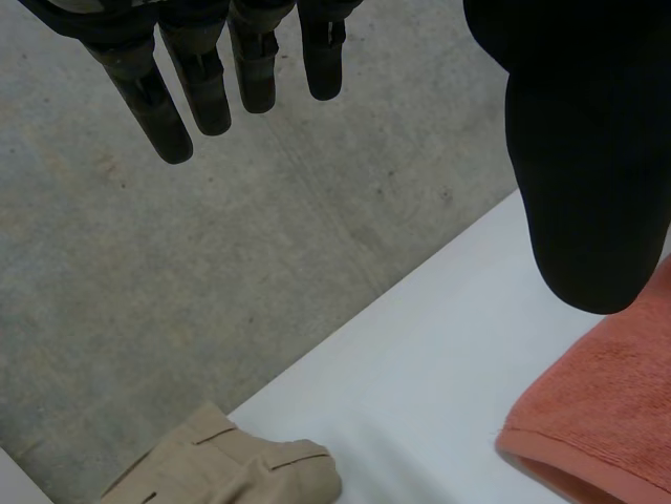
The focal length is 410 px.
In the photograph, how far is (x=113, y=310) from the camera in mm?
595

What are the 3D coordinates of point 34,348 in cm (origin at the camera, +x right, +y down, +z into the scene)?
(-41.8, 12.8, 56.3)

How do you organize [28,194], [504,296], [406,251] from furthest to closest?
[406,251] → [28,194] → [504,296]

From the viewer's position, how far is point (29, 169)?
559 mm

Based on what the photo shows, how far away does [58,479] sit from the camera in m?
0.575

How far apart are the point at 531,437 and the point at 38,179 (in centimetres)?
65.3

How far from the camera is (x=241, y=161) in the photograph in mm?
652

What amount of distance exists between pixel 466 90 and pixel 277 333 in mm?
574

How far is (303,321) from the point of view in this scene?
68.8 centimetres

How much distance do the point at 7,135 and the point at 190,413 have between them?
1.529ft

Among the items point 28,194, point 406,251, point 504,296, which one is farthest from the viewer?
point 406,251

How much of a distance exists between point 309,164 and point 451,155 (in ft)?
0.916

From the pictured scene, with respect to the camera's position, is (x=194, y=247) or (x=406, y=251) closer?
(x=194, y=247)

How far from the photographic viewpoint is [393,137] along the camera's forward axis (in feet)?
2.424

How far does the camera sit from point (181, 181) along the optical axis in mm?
623

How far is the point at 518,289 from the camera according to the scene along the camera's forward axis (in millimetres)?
469

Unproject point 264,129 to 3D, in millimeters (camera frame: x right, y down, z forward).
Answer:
(-116, -203, 664)

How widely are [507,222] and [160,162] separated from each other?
22.00 inches

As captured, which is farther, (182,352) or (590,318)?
(182,352)

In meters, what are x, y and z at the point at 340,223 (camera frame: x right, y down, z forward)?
(0.006, -0.056, 0.708)

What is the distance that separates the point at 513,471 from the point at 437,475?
5.6 centimetres

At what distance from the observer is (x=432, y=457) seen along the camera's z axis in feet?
1.042

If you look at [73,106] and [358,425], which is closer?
[358,425]
